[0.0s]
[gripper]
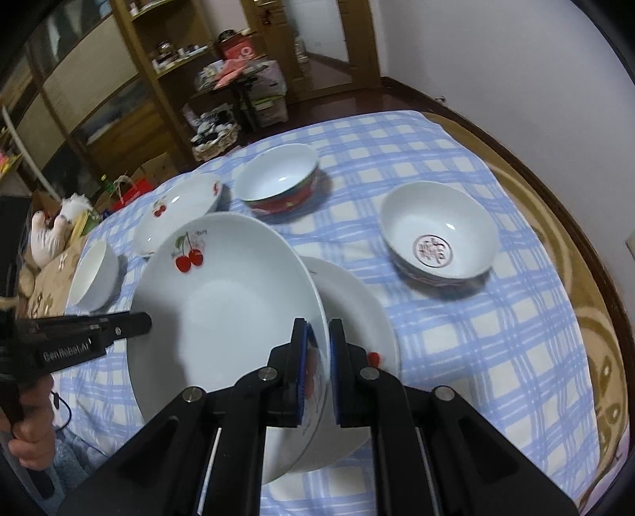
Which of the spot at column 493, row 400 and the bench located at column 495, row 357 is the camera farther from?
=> the bench located at column 495, row 357
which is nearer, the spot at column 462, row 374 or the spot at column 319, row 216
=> the spot at column 462, row 374
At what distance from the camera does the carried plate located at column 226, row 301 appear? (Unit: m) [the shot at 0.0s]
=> around 0.167 metres
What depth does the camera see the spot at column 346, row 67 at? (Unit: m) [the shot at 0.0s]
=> around 1.544 metres
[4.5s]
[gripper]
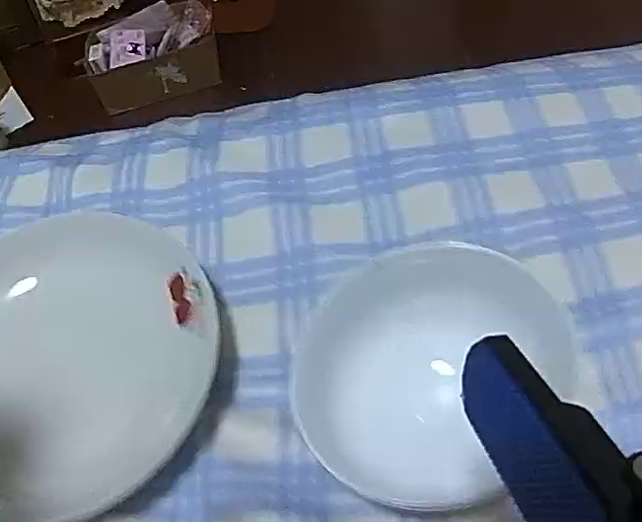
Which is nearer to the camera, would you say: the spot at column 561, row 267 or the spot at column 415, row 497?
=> the spot at column 415, row 497
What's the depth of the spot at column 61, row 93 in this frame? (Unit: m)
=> around 1.118 metres
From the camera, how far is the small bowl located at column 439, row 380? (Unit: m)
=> around 0.262 metres
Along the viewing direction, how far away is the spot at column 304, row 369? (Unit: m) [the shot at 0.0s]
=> around 0.084 metres
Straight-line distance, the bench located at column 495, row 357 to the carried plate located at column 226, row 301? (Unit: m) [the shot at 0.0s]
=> around 0.226 metres
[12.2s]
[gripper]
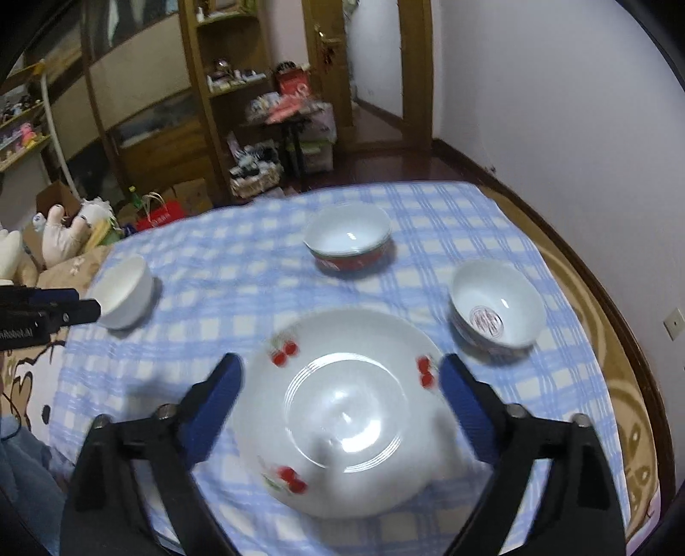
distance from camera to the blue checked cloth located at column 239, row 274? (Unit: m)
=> around 0.364 metres
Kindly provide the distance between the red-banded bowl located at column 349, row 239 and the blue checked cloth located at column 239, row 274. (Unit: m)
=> around 0.165 metres
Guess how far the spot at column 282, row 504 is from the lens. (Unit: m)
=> around 0.161 metres
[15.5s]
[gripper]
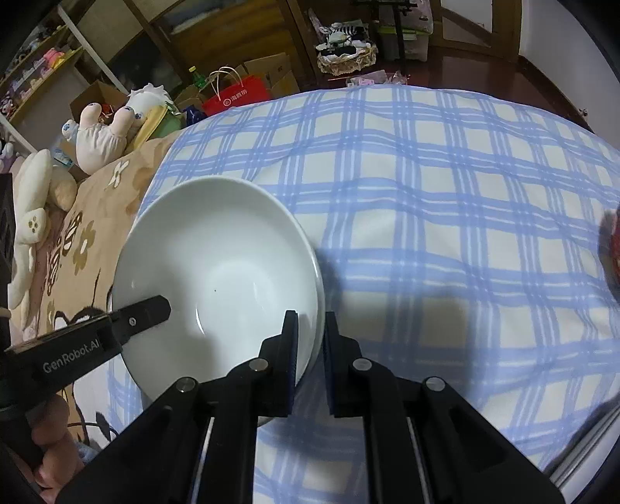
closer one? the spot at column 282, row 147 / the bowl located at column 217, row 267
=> the bowl located at column 217, row 267
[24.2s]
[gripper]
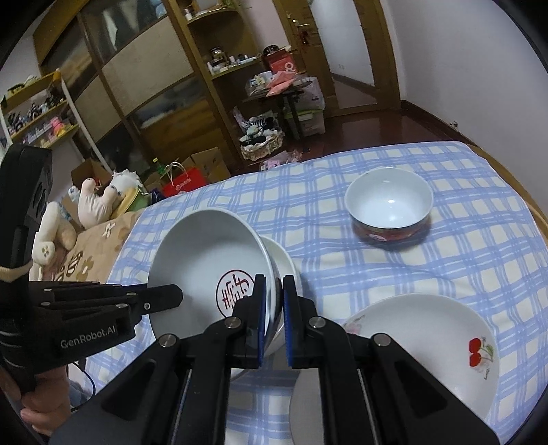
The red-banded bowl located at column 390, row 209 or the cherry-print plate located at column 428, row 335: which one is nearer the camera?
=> the cherry-print plate
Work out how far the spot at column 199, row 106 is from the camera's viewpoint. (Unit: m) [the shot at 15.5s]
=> around 0.720 metres
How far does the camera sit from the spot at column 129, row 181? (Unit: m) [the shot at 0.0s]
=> around 0.837 metres
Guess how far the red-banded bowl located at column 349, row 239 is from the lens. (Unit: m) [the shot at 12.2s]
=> around 0.363 metres
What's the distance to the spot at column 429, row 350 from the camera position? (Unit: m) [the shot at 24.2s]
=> around 0.130 metres
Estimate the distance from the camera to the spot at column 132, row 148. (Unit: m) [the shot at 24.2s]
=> around 1.429 metres
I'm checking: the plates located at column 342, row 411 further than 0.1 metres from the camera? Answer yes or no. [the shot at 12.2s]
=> yes
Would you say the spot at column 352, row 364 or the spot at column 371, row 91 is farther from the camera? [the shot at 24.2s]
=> the spot at column 371, row 91
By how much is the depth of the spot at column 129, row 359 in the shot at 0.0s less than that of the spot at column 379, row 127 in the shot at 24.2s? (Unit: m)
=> 1.258 metres
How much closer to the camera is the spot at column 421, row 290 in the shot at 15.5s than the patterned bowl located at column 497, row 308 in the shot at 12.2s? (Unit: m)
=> 0.136 metres
